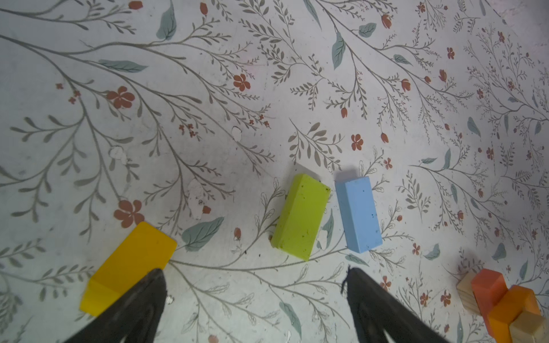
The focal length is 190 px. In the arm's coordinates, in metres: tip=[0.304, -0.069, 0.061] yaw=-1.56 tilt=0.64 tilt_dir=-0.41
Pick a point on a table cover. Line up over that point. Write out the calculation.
Table cover: at (208, 89)
Spot straight below the gripper: (234, 248)
Gap right in the image ≈ -0.023 m
Gap up in the image ≈ 0.118 m
Image right, in the arm's axes = (cos(yaw), sin(yaw)) = (cos(-1.56), sin(-1.56)) = (0.011, -1.000)
Image up, in the arm's axes = (-sin(yaw), cos(yaw)) = (1.000, 0.011)
Move = gap right · image right + gap up · image up = -0.023 · (0.011, -1.000) + 0.118 · (1.000, 0.011) = (0.118, 0.024) m
Target = tip + move = (0.304, -0.069) + (0.118, 0.024) = (0.422, -0.045) m
Distance to move = √(0.118² + 0.024²) = 0.120 m
Lined up before the move (within 0.02 m)? 0.120 ≥ 0.02, so no
